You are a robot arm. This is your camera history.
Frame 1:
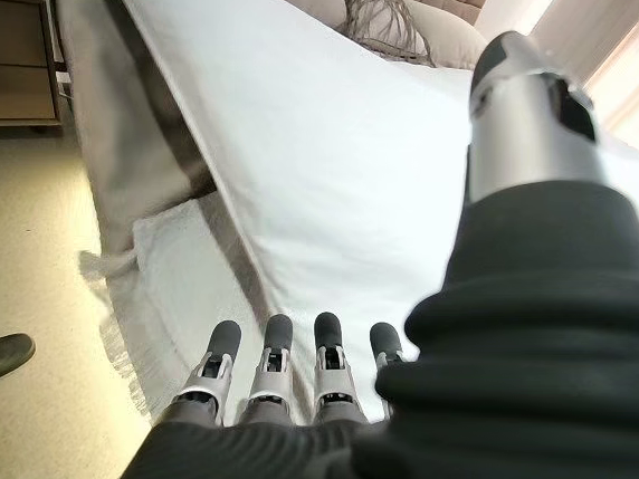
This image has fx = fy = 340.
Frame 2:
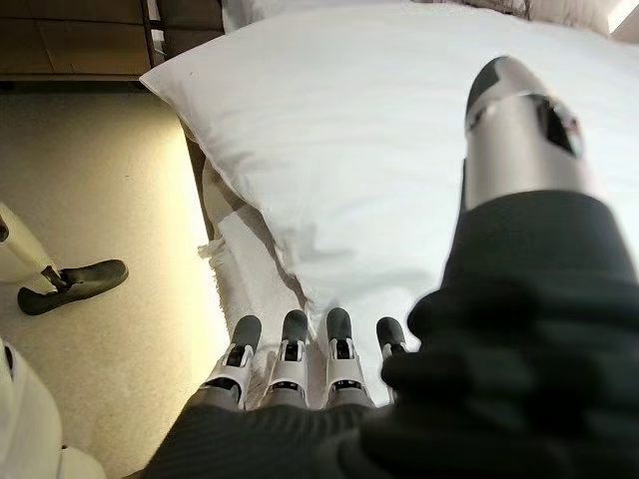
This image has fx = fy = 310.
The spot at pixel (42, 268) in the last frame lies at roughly 56.9 cm from the camera.
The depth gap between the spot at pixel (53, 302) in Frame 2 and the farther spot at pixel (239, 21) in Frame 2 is 10.5 cm.
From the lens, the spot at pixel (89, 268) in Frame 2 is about 60.5 cm away.
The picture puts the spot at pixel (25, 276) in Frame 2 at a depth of 56.4 cm.
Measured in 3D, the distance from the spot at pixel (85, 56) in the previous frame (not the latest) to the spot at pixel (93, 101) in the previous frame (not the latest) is 5.3 cm.
